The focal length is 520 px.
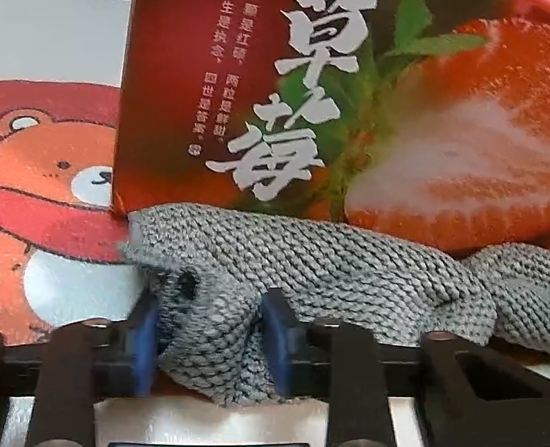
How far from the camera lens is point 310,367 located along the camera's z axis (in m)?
0.098

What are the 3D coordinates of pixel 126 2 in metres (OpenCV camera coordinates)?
(-0.111, -0.167, 0.355)

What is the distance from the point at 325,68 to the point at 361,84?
1.4 cm

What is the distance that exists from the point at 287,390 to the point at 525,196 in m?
0.157

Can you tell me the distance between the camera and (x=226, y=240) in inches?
6.21

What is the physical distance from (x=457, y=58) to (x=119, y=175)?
12.4cm

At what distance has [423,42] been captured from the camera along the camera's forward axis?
0.503ft

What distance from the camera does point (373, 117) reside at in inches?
6.75

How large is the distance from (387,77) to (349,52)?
1.6cm

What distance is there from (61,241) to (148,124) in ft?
0.181

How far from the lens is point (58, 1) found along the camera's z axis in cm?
32.9

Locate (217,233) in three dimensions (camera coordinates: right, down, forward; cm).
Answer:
(-1.8, 0.3, 15.9)

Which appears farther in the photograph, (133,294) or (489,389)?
(133,294)

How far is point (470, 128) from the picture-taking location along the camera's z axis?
0.588ft

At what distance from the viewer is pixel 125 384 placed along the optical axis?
91 millimetres

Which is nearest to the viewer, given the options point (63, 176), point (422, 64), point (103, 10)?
point (422, 64)

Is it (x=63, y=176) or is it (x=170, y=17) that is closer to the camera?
(x=170, y=17)

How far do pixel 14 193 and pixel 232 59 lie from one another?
10.3 centimetres

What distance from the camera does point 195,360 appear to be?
136 millimetres

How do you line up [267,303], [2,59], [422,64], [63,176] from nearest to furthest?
1. [267,303]
2. [422,64]
3. [63,176]
4. [2,59]

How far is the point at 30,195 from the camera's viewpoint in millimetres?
186

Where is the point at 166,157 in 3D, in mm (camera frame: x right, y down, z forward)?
(-37, -22, 172)
